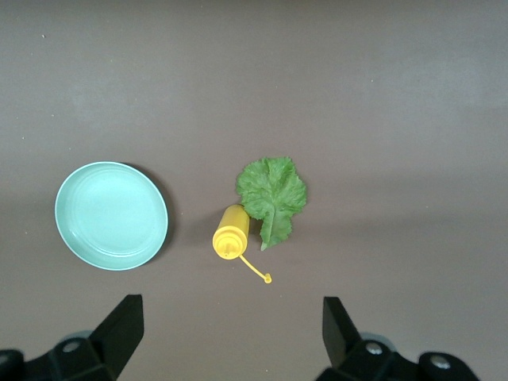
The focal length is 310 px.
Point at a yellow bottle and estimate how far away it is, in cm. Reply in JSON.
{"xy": [230, 237], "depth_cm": 40.9}
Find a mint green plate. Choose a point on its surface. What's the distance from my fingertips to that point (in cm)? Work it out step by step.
Where the fingertips would meet: at (235, 303), depth ≈ 16.4 cm
Mint green plate: at (109, 209), depth ≈ 55.1 cm
Ahead = object depth − fingertip depth = 55.1 − 16.4 = 38.7 cm
Right of the fingertips ≈ -25.2 cm
Down from the fingertips ≈ -2.7 cm
Straight-line distance = √(ahead² + right² + down²) = √(38.7² + (-25.2)² + (-2.7)²) = 46.3 cm
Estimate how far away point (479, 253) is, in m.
0.566
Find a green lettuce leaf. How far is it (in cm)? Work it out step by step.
Location: (271, 188)
Edges: (258, 160), (289, 232)
Size in the image = √((289 − 258)² + (232 − 160)²) = 78 px
Actual size ≈ 14.0 cm
Depth = focal length × actual size ÷ size in the image = 310 × 14.0 ÷ 78 = 55.6 cm
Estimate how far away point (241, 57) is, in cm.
50.2
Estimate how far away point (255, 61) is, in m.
0.503
